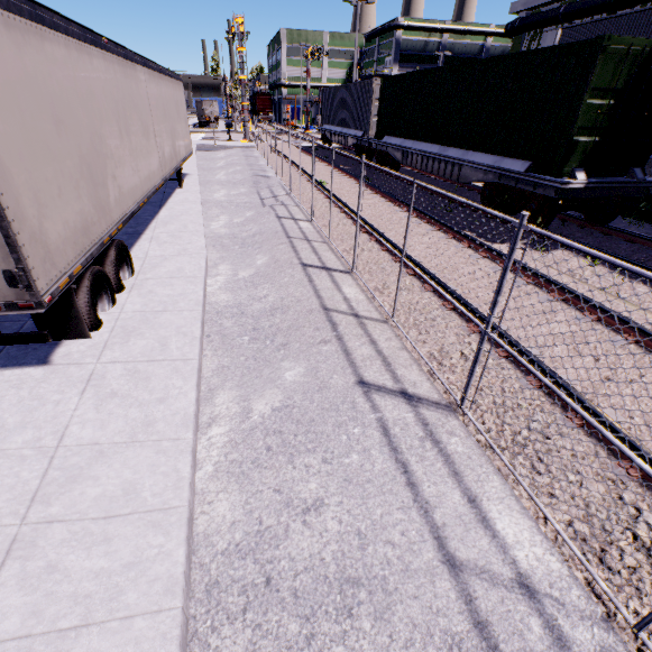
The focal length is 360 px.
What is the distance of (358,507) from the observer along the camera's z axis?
10.0 ft

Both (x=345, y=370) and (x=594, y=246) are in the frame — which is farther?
(x=594, y=246)

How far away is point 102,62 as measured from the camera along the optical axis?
6.16m

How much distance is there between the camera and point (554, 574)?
8.80 feet

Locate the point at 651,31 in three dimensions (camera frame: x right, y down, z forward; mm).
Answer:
(13197, -11919, 15457)

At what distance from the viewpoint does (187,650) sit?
2366 mm

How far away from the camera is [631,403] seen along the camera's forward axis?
4.16 m

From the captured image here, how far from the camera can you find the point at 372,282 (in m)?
7.05

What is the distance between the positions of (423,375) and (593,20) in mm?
22346

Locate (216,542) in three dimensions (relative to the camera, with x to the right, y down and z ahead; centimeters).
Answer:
(-93, 183, 294)

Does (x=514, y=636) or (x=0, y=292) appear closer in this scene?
(x=514, y=636)

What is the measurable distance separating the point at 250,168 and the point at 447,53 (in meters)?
48.7

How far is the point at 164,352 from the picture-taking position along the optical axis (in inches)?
183

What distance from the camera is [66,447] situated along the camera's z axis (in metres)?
3.28

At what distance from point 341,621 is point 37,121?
565 centimetres

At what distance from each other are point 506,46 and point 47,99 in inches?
3205

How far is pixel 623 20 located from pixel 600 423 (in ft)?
70.9

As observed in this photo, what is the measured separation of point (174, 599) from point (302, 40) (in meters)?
86.6

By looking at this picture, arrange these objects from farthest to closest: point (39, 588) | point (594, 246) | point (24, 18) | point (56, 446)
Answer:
point (594, 246)
point (24, 18)
point (56, 446)
point (39, 588)

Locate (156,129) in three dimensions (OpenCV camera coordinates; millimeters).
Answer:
(-4561, -5262, 9706)

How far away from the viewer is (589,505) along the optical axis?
120 inches

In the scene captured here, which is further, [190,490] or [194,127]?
[194,127]

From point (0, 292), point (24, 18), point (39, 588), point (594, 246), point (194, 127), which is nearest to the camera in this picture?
point (39, 588)
